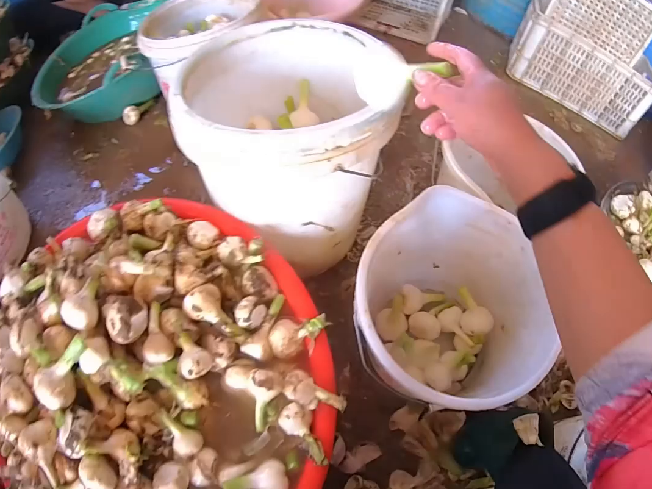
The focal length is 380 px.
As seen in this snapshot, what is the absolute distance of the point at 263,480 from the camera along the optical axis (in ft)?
1.22

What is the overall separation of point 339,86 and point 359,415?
598 mm

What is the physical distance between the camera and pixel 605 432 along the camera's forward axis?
0.17 meters

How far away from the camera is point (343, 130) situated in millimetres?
397

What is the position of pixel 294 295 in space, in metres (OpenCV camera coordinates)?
(-0.043, 0.067, 0.495)

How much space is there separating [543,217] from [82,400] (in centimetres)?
56.3

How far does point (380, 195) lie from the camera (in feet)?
2.74

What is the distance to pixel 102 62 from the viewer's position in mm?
989

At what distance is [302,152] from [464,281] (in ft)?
1.28

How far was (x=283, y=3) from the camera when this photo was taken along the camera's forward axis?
3.799 feet

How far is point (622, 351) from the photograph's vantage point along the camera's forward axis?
176 millimetres

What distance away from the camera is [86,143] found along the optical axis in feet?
3.00

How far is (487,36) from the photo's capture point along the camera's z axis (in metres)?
1.33

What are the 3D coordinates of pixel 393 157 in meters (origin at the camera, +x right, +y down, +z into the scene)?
(0.156, -0.210, 0.876)

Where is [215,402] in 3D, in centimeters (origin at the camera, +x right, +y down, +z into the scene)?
(-14.4, 19.5, 43.3)

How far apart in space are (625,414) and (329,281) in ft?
1.94

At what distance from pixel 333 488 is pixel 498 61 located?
1.46m

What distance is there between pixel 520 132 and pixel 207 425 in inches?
17.88
